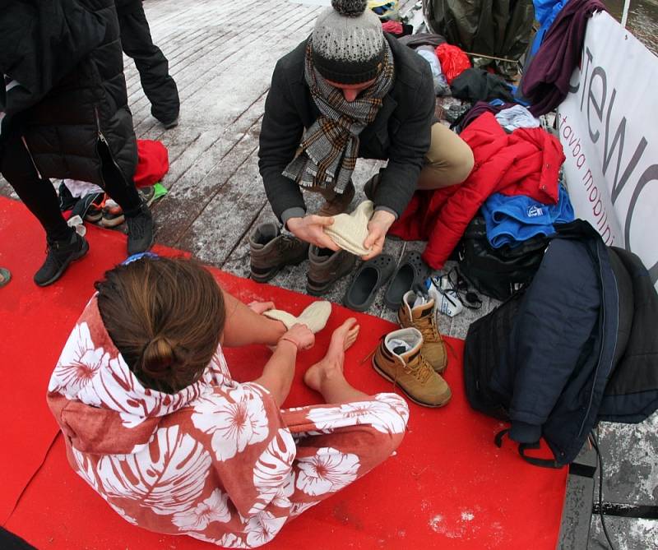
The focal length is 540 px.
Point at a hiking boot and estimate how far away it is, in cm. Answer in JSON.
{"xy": [410, 368], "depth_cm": 155.6}
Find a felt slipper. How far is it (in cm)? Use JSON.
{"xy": [305, 317], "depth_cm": 173.9}
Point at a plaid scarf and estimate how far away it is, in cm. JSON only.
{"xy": [335, 127], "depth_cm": 158.1}
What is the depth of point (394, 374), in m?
1.60
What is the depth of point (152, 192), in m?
2.22
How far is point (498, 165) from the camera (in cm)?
183.5
